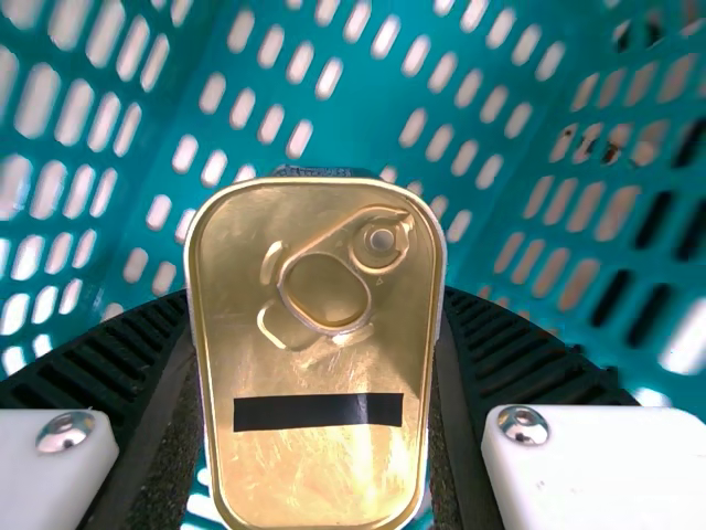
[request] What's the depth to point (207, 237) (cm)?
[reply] 9.3 cm
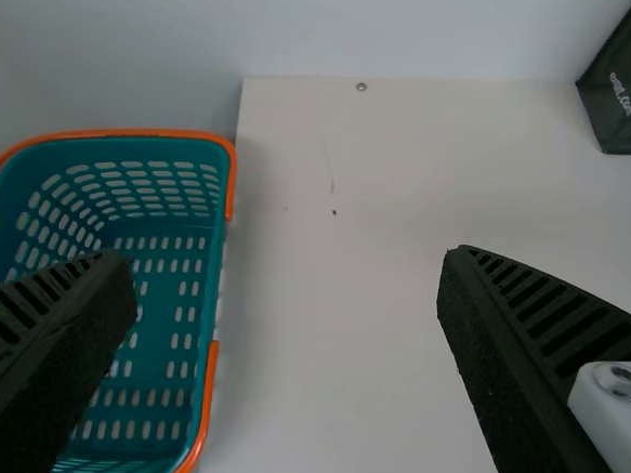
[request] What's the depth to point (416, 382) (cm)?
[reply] 42.2 cm
